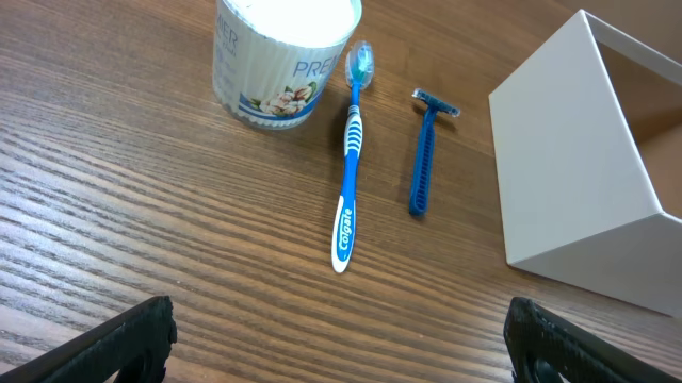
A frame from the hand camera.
Q: From the camera's point of view, which is nearer: point [661, 64] or point [413, 223]?
A: Point [413, 223] is the nearer one.
Q: For this photo, is point [644, 269] or point [181, 181] closer to the camera?
A: It looks like point [181, 181] is nearer.
Q: Point [143, 17] closer than 40 cm to the lens? Return a boolean.
A: true
Q: From the camera's viewpoint, is point [539, 143] closer in than point [626, 166]? Return a boolean.
A: false
Q: What distance is there between point [539, 143] and point [626, 166]? Roughly is fine.
A: Approximately 7 cm.
